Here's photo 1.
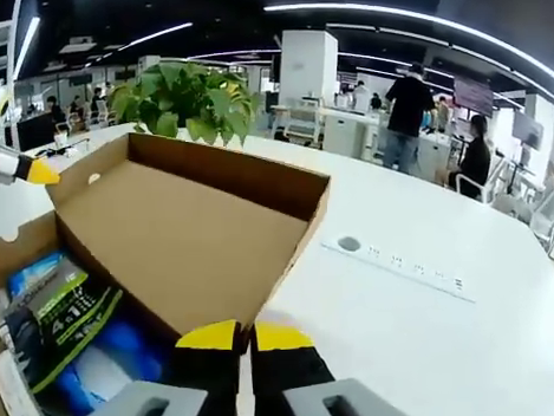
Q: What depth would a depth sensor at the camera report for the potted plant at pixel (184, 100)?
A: 485 mm
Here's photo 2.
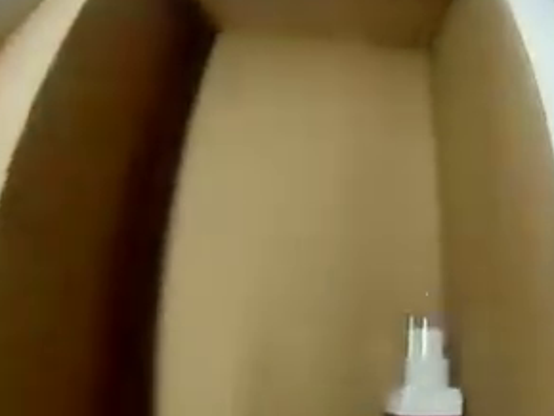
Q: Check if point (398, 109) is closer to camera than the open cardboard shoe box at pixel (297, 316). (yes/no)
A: no
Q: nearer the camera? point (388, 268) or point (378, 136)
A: point (388, 268)
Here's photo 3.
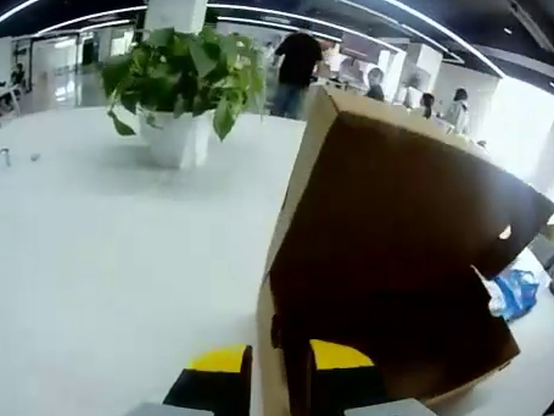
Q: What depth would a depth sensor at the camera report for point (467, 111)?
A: 2715 mm
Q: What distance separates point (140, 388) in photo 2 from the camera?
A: 152 mm
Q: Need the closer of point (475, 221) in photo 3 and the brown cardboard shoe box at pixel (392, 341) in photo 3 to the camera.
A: point (475, 221) in photo 3
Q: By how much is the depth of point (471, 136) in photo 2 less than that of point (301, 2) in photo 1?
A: 2871 mm
